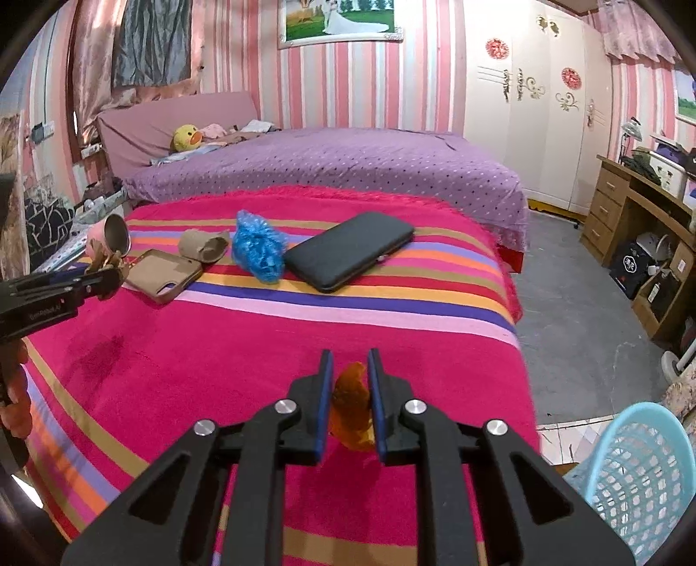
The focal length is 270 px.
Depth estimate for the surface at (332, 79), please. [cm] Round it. Approx. 220 cm.
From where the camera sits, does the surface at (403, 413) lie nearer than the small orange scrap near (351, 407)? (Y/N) Y.
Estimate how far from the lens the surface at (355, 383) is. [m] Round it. Approx. 0.11 m.
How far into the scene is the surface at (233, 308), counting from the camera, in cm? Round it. Approx. 24 cm.
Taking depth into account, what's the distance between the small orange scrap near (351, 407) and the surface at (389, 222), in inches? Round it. Approx. 10 in.
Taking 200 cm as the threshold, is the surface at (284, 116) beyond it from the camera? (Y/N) Y.
